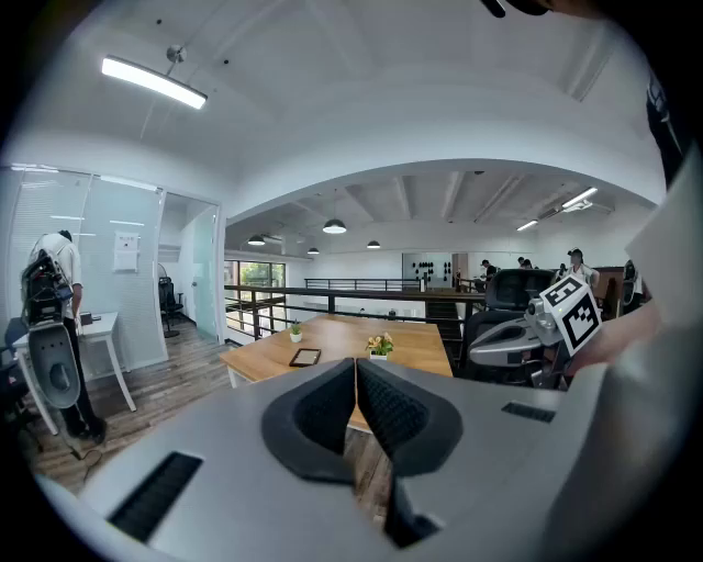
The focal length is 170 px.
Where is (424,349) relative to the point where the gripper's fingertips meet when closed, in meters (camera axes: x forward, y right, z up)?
(0.675, 0.371, -0.320)

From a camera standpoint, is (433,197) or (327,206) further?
(327,206)

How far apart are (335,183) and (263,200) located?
1.11m

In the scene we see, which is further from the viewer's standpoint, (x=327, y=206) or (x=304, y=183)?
(x=327, y=206)

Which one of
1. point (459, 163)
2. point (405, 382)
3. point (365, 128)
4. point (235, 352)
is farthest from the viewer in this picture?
point (365, 128)

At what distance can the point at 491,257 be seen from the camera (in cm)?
481.3

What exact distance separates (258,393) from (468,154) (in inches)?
72.75

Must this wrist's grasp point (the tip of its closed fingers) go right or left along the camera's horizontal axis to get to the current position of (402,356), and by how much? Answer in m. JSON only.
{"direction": "right", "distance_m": 0.233}

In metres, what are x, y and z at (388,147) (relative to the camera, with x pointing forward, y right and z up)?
(1.333, 0.351, 1.267)

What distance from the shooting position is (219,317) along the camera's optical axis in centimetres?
225.1

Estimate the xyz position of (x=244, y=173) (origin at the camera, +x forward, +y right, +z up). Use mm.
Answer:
(2262, -1845, 1798)

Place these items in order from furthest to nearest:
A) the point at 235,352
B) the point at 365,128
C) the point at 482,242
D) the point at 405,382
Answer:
the point at 482,242 > the point at 365,128 > the point at 235,352 > the point at 405,382

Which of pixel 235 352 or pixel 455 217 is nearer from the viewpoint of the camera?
pixel 235 352

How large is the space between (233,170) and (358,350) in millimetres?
3427

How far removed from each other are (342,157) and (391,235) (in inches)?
181.73

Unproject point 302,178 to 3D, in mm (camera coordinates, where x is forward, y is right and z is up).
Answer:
(1731, -581, 1182)

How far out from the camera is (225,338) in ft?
7.65

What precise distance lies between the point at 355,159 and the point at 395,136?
46.8 centimetres

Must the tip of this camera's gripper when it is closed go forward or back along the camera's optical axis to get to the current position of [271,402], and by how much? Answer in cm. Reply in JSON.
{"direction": "back", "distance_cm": 5.3}

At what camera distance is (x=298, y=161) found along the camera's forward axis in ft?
5.83

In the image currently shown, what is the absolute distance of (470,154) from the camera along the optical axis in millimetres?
1050

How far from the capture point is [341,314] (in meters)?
1.58

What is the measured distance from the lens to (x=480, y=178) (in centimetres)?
294.0

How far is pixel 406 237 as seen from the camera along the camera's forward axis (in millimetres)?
5698

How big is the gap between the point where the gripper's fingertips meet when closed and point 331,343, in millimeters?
841

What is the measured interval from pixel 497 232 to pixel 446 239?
75.69 inches

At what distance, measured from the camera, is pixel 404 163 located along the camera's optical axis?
4.209ft
